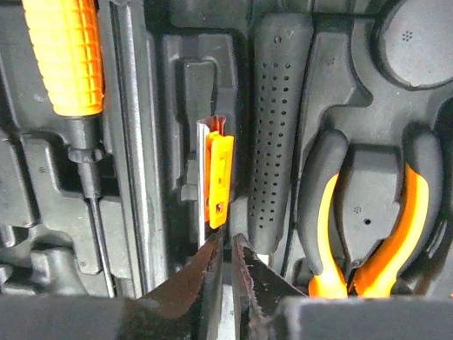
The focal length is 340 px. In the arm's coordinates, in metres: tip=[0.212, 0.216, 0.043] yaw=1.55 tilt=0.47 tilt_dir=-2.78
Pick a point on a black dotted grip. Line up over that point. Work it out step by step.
Black dotted grip: pixel (283, 34)
Going straight down, the gripper lands at: (238, 209)
Gap right in the picture: about 0.019 m
Gap up in the picture: about 0.081 m
Picture right, in the arm's axes = (cos(yaw), sin(yaw)) = (cos(1.55), sin(1.55)) = (0.021, 1.000)
Picture up, in the arm's axes = (-sin(yaw), cos(yaw)) = (-1.000, 0.021)
Move = gap right * picture right + gap up * picture up = 0.019 * (0.021, 1.000) + 0.081 * (-1.000, 0.021) = (-0.081, 0.021) m
New position = tip + move = (0.212, 0.216) + (-0.081, 0.021) = (0.131, 0.237) m
Length of the move = sqrt((-0.081)^2 + 0.021^2) = 0.084 m
Lined up before the move (within 0.02 m)? 0.084 >= 0.02, so no
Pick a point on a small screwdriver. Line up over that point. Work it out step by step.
Small screwdriver: pixel (60, 12)
Going straight down, the gripper lands at: (238, 209)
Gap right in the picture: about -0.063 m
Gap up in the picture: about 0.090 m
Picture right, in the arm's axes = (cos(yaw), sin(yaw)) = (cos(1.55), sin(1.55)) = (0.021, 1.000)
Picture up, in the arm's axes = (-sin(yaw), cos(yaw)) = (-1.000, 0.021)
Move = gap right * picture right + gap up * picture up = -0.063 * (0.021, 1.000) + 0.090 * (-1.000, 0.021) = (-0.091, -0.061) m
New position = tip + move = (0.212, 0.216) + (-0.091, -0.061) = (0.121, 0.155) m
Length of the move = sqrt((-0.091)^2 + (-0.061)^2) = 0.110 m
Lined up before the move (within 0.02 m)? 0.110 >= 0.02, so no
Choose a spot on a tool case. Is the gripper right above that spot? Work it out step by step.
Tool case: pixel (373, 64)
Going straight down, the gripper lands at: (238, 209)
Gap right in the picture: about 0.055 m
Gap up in the picture: about 0.070 m
Picture right, in the arm's axes = (cos(yaw), sin(yaw)) = (cos(1.55), sin(1.55)) = (0.021, 1.000)
Picture up, in the arm's axes = (-sin(yaw), cos(yaw)) = (-1.000, 0.021)
Move = gap right * picture right + gap up * picture up = 0.055 * (0.021, 1.000) + 0.070 * (-1.000, 0.021) = (-0.069, 0.056) m
New position = tip + move = (0.212, 0.216) + (-0.069, 0.056) = (0.143, 0.272) m
Length of the move = sqrt((-0.069)^2 + 0.056^2) = 0.089 m
Lined up (within 0.02 m)? 0.089 >= 0.02, so no
